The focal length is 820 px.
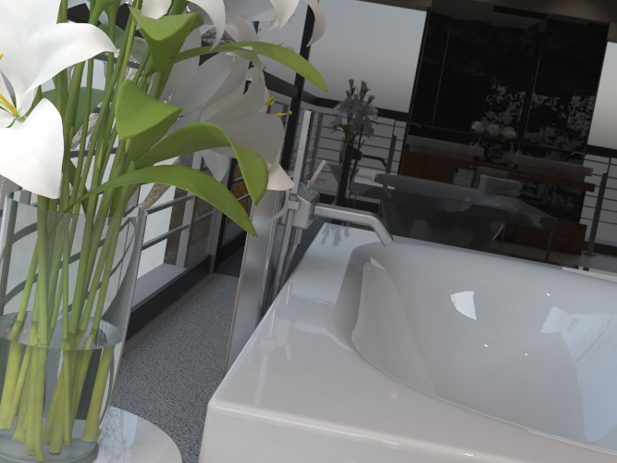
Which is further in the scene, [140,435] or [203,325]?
[203,325]

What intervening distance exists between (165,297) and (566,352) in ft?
5.09

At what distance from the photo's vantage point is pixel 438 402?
3.85 feet

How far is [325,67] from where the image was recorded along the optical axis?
4038mm

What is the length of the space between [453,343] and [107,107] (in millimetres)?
2016

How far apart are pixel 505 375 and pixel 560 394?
6.9 inches

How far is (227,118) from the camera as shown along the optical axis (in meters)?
0.82

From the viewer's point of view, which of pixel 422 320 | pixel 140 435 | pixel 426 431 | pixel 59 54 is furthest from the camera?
pixel 422 320

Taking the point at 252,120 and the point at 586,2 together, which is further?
the point at 586,2

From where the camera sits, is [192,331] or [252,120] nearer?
[252,120]

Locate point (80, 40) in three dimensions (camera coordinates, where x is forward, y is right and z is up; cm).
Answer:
(63, -18, 15)

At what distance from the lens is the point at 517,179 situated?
4.02 meters

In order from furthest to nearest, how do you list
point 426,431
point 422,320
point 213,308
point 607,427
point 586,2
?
point 586,2 > point 213,308 > point 422,320 > point 607,427 > point 426,431

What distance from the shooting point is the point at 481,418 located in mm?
1137

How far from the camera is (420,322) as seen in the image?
2.64 metres

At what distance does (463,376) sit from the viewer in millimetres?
2644

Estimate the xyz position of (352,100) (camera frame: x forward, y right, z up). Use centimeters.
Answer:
(405, 22, 65)

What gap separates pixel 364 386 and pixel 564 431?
5.06 ft

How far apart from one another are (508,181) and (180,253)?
2.63 m

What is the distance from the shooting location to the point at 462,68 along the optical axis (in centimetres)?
398

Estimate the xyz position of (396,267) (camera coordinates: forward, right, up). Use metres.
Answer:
(2.63, 0.28, -0.11)

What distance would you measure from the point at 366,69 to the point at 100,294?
3370mm

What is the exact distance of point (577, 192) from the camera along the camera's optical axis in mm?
4002
